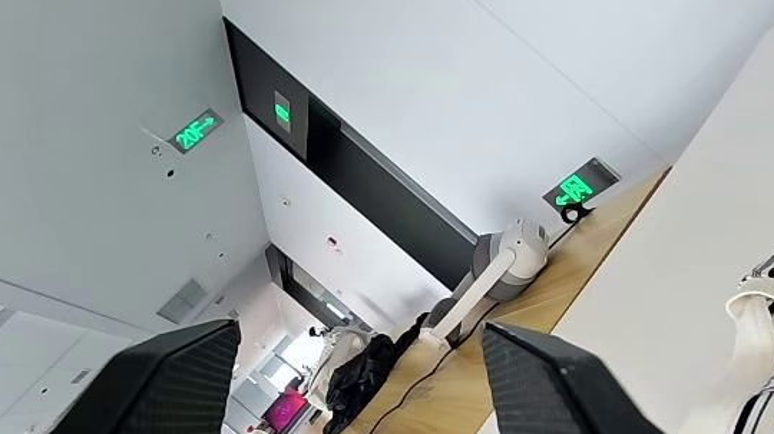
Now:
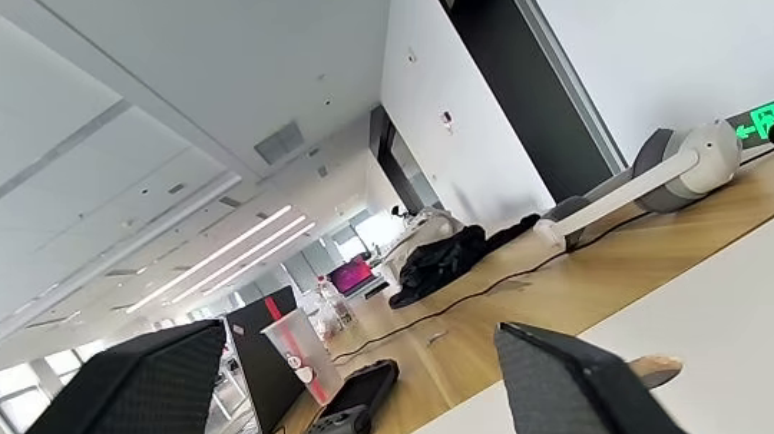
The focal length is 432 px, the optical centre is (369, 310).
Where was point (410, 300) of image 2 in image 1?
[342, 425]
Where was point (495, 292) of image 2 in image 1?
[407, 403]
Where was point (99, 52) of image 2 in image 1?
out of view
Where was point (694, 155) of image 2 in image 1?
[510, 253]
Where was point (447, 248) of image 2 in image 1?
[362, 364]
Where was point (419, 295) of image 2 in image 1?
[348, 419]
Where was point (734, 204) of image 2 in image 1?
[556, 283]
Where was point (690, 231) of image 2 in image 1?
[532, 314]
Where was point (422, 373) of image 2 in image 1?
out of view
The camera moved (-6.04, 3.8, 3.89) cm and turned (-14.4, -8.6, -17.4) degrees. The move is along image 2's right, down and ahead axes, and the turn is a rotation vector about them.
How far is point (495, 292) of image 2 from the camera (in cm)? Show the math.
Match in image 1: (407, 403)
Lens distortion: small
With the camera's turn undone = (407, 403) rotated by (14.4, 8.6, 17.4) degrees = (458, 312)
Shift in x = 458 - 495 = -37 px
Pixels from centre = 458 - 369 = 89 px
Depth = (focal length * move right - pixels from centre * move ahead) / shift = (432 * (-6.04) - 89 * 3.89) / (-37) = (-2609.28 - 346.21) / (-37) = -2955.49 / (-37) = 79.9 cm
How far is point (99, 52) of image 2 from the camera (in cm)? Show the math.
Match in image 1: out of view, so can't triangulate
Depth by eye: about 217.8 cm
